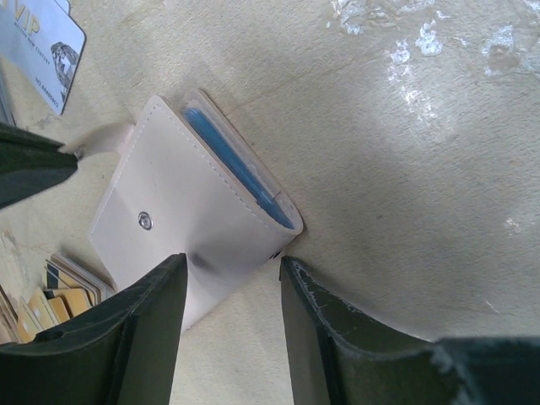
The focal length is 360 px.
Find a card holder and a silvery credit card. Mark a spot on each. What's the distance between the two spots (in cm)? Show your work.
Card holder: pixel (180, 206), depth ~ 15.0 cm
Silvery credit card: pixel (31, 31), depth ~ 20.7 cm
Difference across the image ~ 14.0 cm
Depth difference = 20.7 - 15.0 = 5.7 cm
Straight-line distance = sqrt(difference across the image**2 + depth difference**2) = sqrt(14.0**2 + 5.7**2) = 15.1 cm
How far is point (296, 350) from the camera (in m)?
0.094
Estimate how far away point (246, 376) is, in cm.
18.2
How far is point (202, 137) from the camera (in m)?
0.148
